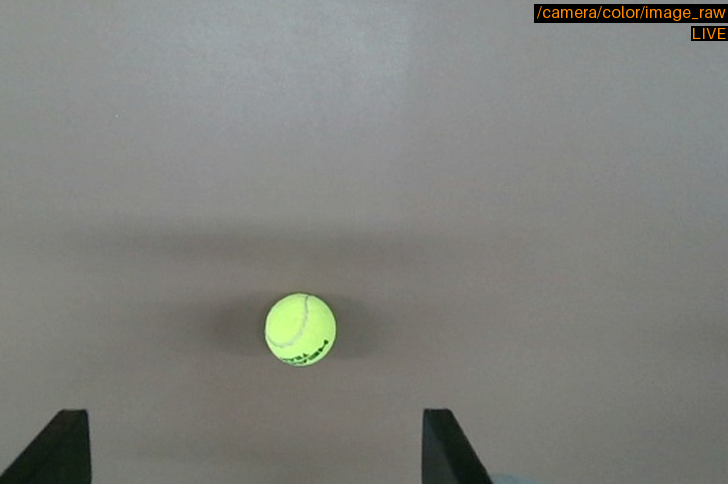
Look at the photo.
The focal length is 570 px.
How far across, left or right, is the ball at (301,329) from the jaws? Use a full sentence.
The lateral offset of the ball at (301,329) from the gripper fingertips is 1.7 centimeters to the right.

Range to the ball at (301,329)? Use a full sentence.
The ball at (301,329) is at a depth of 54.1 centimeters.

